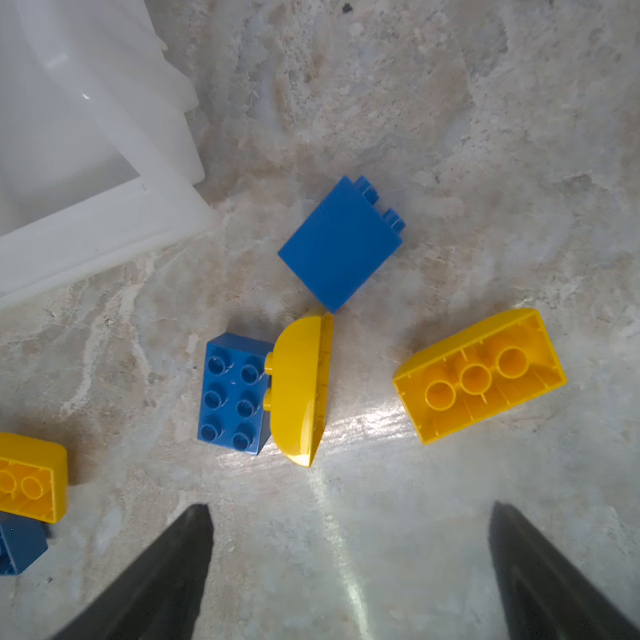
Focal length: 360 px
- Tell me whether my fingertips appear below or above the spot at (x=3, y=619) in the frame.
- Above
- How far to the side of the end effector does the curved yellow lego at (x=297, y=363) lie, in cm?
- Left: 2.7 cm
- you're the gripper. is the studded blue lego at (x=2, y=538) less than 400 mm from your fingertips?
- Yes
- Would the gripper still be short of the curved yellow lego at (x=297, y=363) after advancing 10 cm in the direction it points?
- No
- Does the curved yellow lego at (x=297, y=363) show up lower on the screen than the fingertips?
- No
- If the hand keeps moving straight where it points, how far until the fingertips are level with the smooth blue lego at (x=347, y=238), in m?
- 0.073 m
